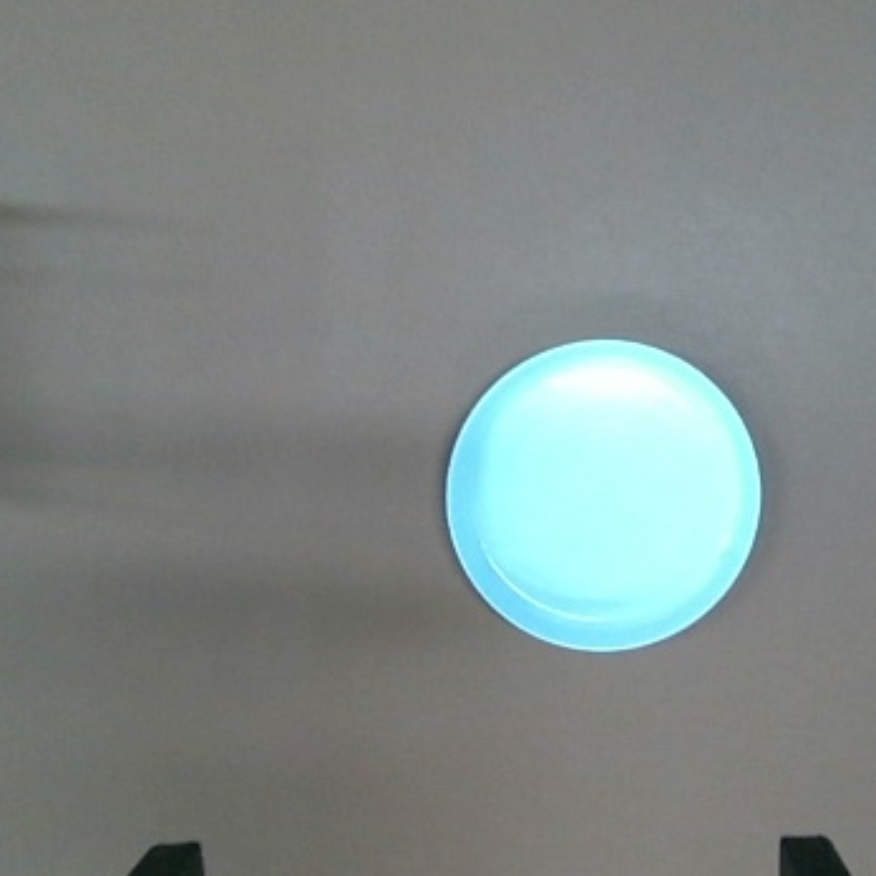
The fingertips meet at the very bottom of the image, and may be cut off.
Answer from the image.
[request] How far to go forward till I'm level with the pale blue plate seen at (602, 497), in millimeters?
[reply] Approximately 431mm.
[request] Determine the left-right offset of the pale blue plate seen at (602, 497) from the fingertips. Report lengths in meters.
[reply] Looks like 0.042m to the right.
